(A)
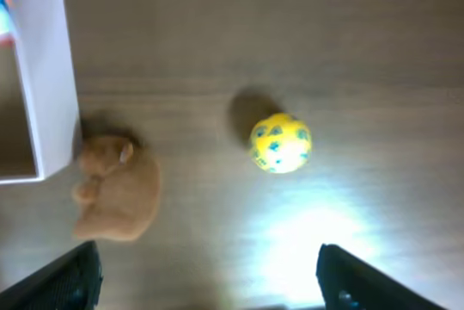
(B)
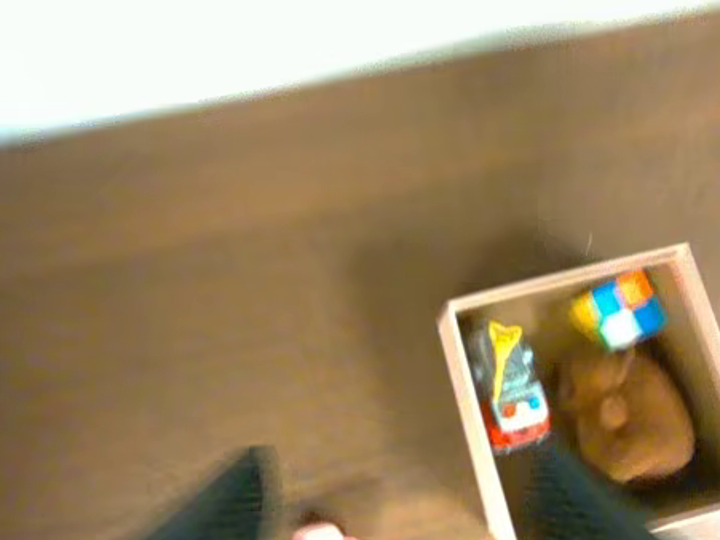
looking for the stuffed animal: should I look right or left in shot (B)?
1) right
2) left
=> 1
